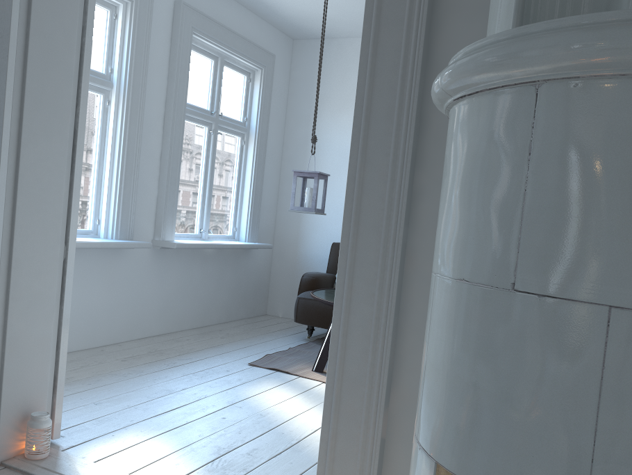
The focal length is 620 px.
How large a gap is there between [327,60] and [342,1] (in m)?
1.06

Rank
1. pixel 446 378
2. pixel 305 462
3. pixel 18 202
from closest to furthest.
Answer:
pixel 446 378
pixel 18 202
pixel 305 462

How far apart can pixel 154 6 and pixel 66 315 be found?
108 inches

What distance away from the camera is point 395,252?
5.16 feet

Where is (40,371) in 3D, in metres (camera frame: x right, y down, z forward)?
(-1.08, 0.53, 2.40)

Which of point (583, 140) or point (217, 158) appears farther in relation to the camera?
point (217, 158)

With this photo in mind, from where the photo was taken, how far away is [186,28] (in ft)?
15.3

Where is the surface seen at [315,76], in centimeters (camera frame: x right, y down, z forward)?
(0, -160, 616)

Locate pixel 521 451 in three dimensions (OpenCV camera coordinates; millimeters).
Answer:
(303, 315, 904)

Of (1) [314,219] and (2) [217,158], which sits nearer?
(2) [217,158]

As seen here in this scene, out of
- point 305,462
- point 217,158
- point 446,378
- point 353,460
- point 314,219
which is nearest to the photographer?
point 446,378

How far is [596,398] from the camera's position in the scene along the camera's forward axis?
846 millimetres

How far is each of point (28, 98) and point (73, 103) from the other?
0.22 meters

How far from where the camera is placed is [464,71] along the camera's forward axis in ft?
3.30

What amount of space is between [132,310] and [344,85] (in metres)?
3.00

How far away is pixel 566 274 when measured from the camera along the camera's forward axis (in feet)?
2.87

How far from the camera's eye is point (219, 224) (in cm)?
557

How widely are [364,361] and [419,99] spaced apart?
69 cm

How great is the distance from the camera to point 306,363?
4339mm

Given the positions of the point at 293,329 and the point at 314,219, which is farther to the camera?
the point at 314,219

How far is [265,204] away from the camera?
6.12m

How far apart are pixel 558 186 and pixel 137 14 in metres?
3.92

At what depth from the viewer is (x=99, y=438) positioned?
2.62 m
